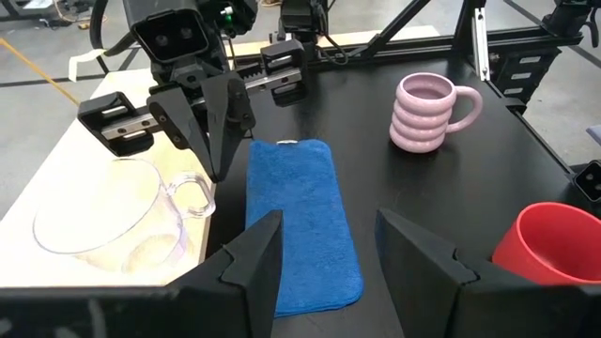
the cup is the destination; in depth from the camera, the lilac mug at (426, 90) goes closer
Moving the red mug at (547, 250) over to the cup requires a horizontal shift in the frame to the left.
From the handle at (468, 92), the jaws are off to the left as seen in the photo.
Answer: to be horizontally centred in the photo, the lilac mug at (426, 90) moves left.
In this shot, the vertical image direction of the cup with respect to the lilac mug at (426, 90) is down.
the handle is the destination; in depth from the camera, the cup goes farther
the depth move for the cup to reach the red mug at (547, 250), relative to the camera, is farther
